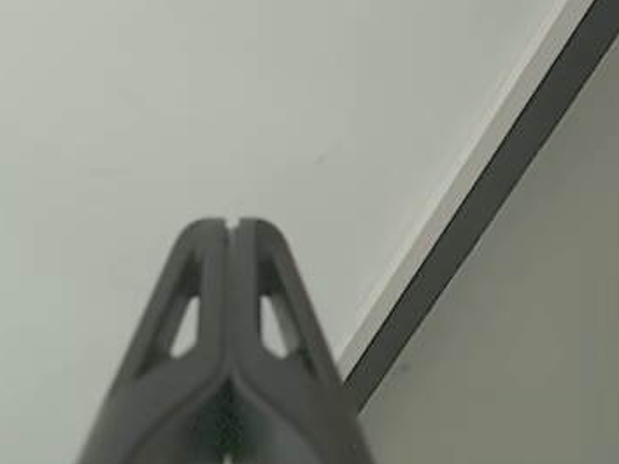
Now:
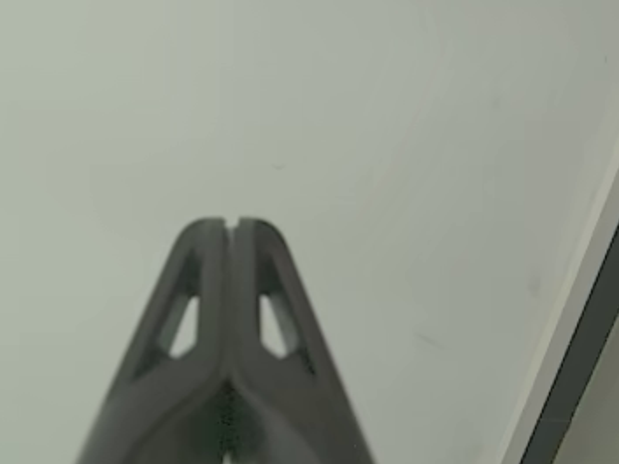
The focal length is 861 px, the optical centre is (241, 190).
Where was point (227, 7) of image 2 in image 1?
[88, 4]
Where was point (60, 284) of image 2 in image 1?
out of view
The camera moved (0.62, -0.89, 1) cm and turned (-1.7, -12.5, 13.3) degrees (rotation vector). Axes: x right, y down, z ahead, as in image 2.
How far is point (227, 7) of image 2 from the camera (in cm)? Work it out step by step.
Match in image 1: (88, 4)
Lens distortion: small
Corrected for the turn = (88, 4) rotated by (1.7, 12.5, -13.3) degrees = (234, -1)
Disparity in y = -1 - 7 = -8 px, too small to triangulate
Estimated depth: about 68.5 cm
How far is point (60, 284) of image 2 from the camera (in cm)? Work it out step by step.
Match in image 1: out of view, so can't triangulate
Estimated depth: about 82.4 cm
